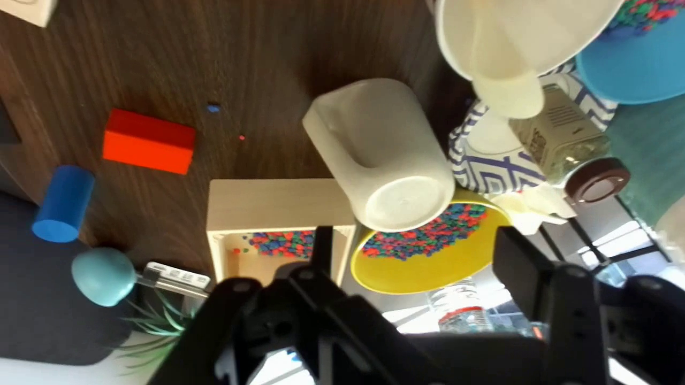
[request] Would it be a mistake to describe the white jug near column 367, row 127 as being to the left of the red block near column 148, row 142 in this photo?
[reply] Yes
[request] Suppose the length of the blue cylinder near column 55, row 228 minus the length of the white jug near column 367, row 127 came out below zero. Must something have gone wrong?
[reply] No
[request] To make the blue cylinder near column 55, row 228's bounding box enclose the white jug near column 367, row 127 as well, do you extend it on the right or left side?
[reply] Right
